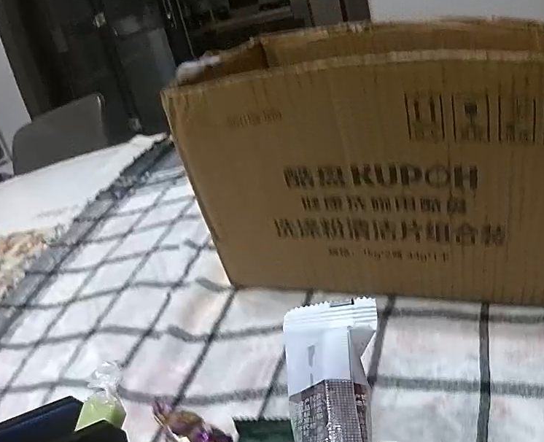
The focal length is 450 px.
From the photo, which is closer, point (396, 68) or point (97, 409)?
point (97, 409)

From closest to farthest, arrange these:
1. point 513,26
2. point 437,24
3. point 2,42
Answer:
1. point 513,26
2. point 437,24
3. point 2,42

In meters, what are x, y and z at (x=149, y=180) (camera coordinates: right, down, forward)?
(-0.167, -0.061, 0.601)

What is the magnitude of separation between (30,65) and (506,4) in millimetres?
1944

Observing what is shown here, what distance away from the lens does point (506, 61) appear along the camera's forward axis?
168 mm

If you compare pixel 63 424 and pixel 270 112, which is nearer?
pixel 63 424

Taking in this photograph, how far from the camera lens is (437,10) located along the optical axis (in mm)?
1186

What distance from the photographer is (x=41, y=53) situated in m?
1.852

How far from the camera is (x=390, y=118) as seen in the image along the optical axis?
20.6 centimetres

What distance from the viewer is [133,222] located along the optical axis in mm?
493

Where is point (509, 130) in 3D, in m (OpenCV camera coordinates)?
(0.105, -0.047, 0.184)

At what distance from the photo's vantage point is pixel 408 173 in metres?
0.219

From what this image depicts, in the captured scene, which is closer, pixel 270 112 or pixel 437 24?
pixel 270 112

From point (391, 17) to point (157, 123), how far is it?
42.13 inches

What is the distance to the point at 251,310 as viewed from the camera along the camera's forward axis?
0.300 metres

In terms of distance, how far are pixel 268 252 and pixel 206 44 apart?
3.609 meters

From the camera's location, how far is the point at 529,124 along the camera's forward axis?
0.584ft

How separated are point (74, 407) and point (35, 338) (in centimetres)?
24.9

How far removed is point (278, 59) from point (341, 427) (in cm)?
31.4

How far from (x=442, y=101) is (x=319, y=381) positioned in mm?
138

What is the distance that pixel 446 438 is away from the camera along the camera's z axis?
17.9 centimetres

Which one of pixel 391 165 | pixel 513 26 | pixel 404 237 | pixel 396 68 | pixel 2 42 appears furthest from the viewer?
pixel 2 42

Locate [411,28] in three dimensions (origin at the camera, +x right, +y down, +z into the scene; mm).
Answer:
(96, -149, 304)
